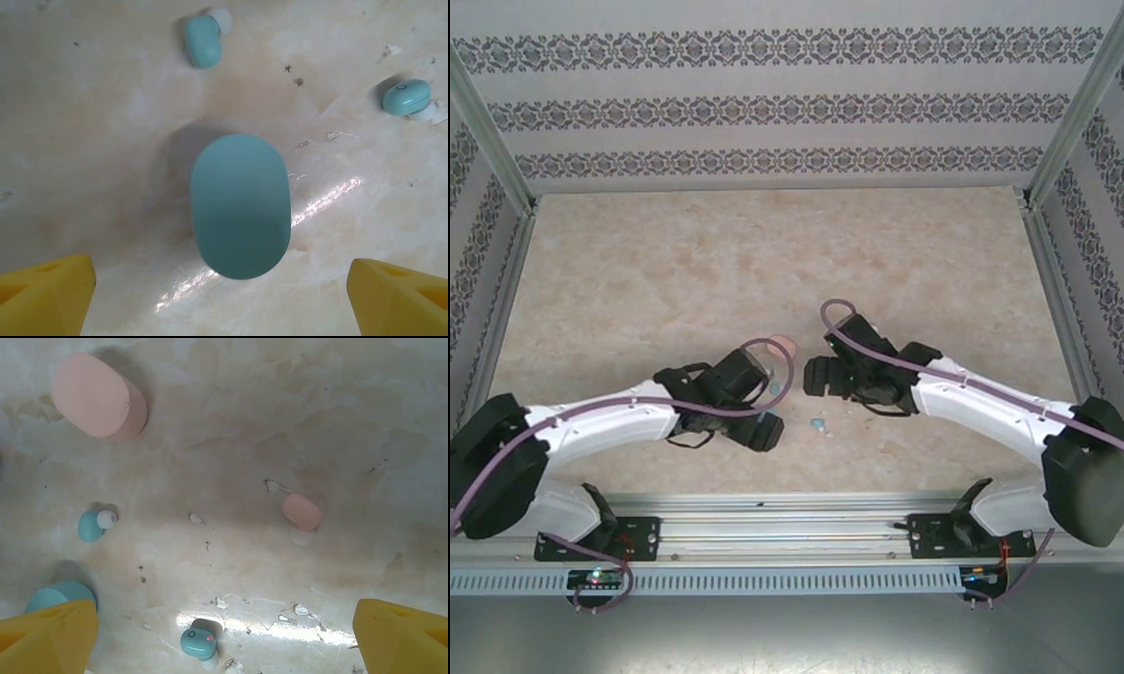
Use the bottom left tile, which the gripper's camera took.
How wide do my fingers need to spread to hold the closed pink case near (98, 395)?
roughly 4 cm
Check whether the width of the pink bud near (302, 512) is under 3 cm. Yes or no?
yes
Quick check: how far is the pink bud near (302, 512) from the closed pink case near (98, 395)?
roughly 13 cm
The pink bud near (302, 512) or the closed pink case near (98, 395): which one's larger?
the closed pink case
